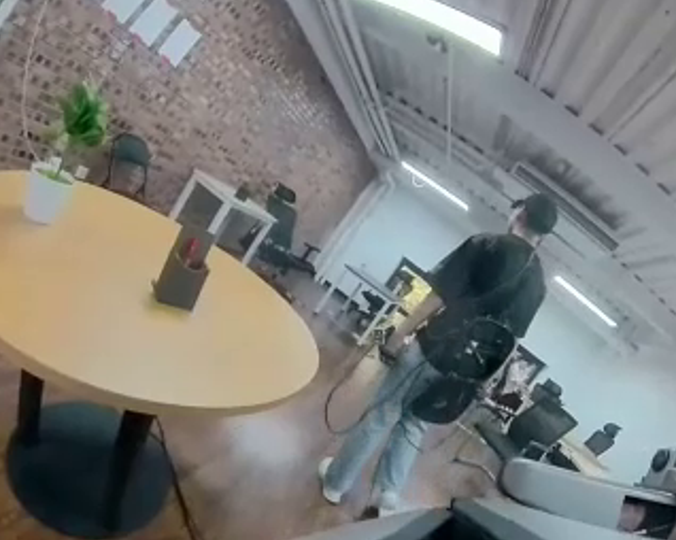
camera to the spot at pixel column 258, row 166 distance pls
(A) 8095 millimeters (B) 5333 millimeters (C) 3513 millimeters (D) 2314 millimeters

(C)

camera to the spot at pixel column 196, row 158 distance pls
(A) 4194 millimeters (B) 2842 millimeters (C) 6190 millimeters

(B)

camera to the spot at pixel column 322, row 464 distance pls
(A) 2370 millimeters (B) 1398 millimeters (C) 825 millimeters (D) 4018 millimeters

(B)

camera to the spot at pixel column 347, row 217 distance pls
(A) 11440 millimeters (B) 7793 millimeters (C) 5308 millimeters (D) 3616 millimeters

(C)

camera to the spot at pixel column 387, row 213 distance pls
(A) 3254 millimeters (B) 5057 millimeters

(B)

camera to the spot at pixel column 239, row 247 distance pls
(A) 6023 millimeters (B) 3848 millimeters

(B)

